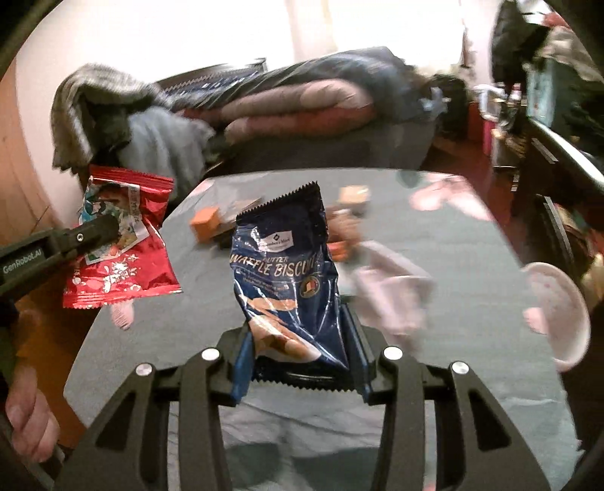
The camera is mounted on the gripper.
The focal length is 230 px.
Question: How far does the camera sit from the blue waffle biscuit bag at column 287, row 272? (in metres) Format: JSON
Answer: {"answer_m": 0.136}

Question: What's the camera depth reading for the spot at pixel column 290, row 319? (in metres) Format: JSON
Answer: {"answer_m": 0.110}

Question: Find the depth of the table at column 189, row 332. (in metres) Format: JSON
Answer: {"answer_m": 0.212}

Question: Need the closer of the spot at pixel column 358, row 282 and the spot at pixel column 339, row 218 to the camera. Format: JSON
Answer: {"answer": "spot at pixel column 358, row 282"}

